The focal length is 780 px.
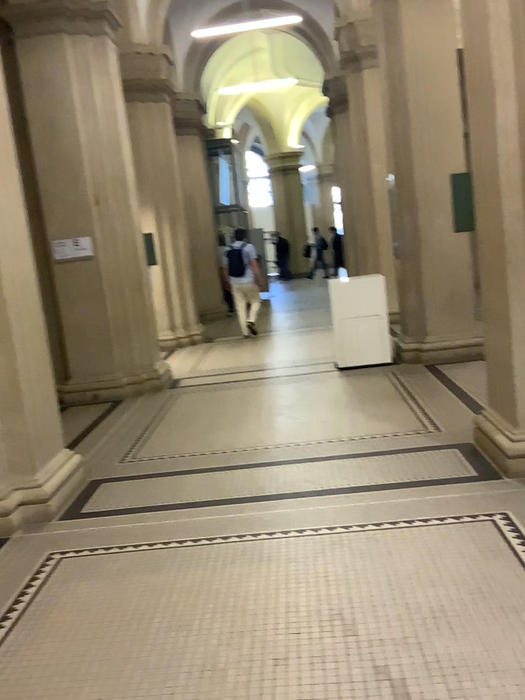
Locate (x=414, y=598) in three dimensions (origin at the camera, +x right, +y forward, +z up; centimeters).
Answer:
(63, 322, -103)

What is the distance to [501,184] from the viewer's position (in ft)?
14.4

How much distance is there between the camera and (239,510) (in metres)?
4.47

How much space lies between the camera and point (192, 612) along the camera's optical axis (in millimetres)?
3292

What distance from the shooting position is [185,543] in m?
4.10

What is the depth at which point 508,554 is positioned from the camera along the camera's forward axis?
3532 mm

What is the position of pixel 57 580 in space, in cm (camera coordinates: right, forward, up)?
(-101, 378, -114)

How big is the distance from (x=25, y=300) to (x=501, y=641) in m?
3.31

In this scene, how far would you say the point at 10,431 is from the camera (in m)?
4.73

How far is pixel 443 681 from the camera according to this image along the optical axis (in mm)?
2612

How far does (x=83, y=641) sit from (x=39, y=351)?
2.18m

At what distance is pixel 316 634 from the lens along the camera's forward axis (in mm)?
3008

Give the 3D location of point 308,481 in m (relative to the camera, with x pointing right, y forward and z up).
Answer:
(0.29, 4.84, -0.83)

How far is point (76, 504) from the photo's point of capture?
4.91 meters
